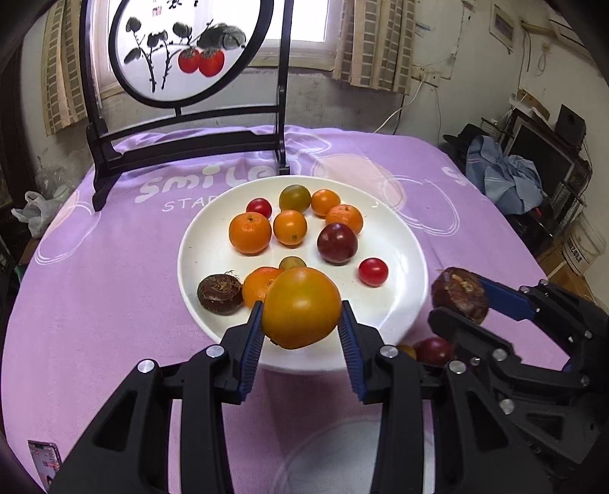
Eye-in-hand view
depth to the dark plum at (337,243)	22.8 centimeters
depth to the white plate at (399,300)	21.6 centimeters
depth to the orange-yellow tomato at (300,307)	9.8 centimeters
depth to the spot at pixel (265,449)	13.0 centimeters
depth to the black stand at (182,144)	34.0 centimeters
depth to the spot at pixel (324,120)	94.4 centimeters
